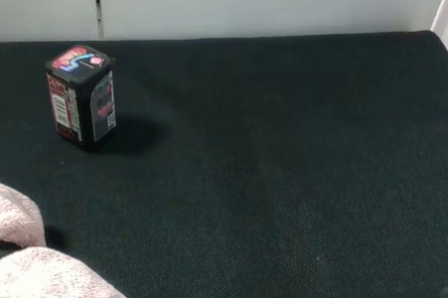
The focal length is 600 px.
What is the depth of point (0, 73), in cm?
60.4
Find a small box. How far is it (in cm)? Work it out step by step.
Position in the image: (80, 74)
Opposite edges: (79, 45), (82, 147)
Span in the image = √((82 − 79)² + (147 − 45)²) = 102 px
True span ≈ 8.7 cm
Depth = focal length × true span / span in the image = 600 × 8.7 / 102 = 51.2 cm
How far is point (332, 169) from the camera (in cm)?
53.2
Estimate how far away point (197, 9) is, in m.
0.647
